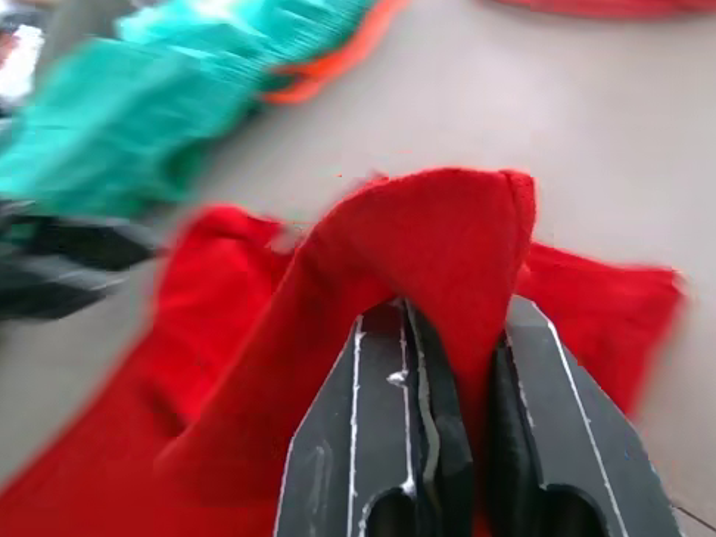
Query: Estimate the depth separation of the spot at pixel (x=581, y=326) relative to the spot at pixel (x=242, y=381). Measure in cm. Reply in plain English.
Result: 6.8 cm farther.
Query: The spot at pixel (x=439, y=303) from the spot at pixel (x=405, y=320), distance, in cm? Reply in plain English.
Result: About 0.5 cm apart.
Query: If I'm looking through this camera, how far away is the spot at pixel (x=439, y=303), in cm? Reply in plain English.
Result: 7.2 cm or so.
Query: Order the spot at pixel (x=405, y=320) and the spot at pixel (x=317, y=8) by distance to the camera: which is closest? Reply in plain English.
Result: The spot at pixel (x=405, y=320) is closer to the camera.
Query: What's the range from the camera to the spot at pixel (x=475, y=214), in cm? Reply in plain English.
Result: About 7.1 cm from the camera.
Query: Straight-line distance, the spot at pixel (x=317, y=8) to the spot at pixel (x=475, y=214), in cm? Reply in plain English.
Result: Roughly 33.9 cm.
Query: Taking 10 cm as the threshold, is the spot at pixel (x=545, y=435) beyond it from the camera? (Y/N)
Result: N
